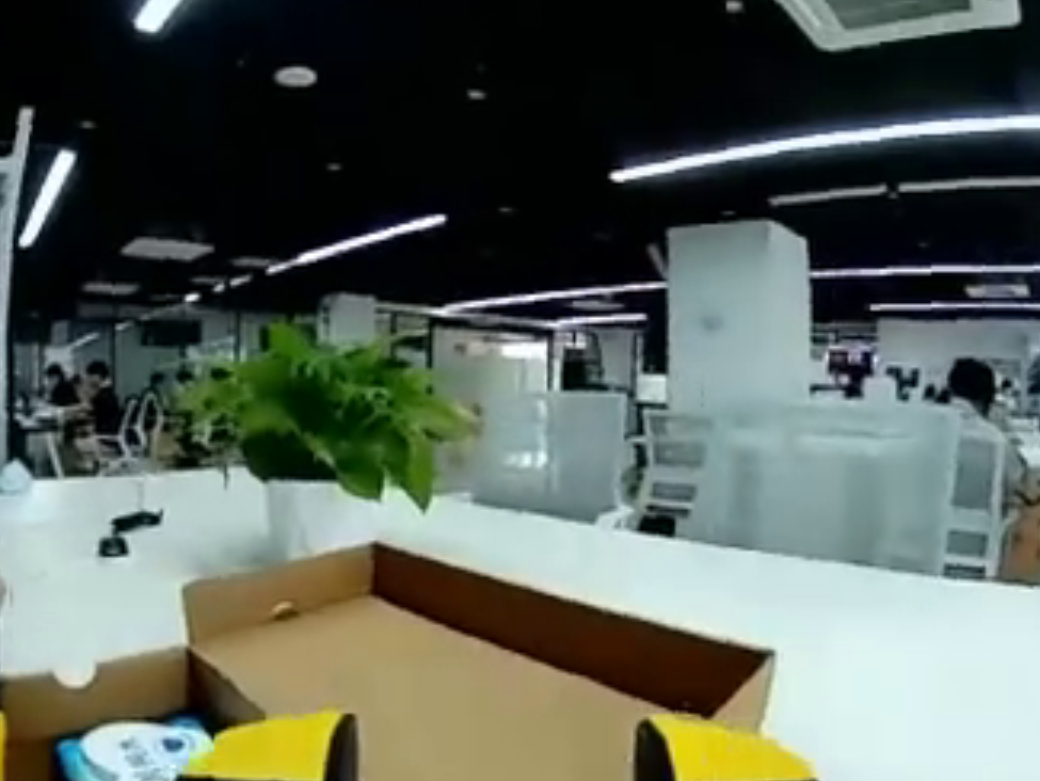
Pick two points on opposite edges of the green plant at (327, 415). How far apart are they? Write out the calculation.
Real size: about 17.1 cm
Opposite edges: (313, 477), (343, 349)
Apparent size = sqrt((343 - 313)^2 + (477 - 349)^2) = 131 px
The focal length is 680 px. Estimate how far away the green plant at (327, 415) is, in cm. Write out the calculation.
Depth = focal length * real size / apparent size = 680 * 17.1 / 131 = 88.8 cm
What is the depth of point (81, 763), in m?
0.277
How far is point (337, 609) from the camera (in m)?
0.439
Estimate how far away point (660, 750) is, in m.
0.095
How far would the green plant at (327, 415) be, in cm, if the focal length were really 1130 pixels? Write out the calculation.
Depth = focal length * real size / apparent size = 1130 * 17.1 / 131 = 147.5 cm
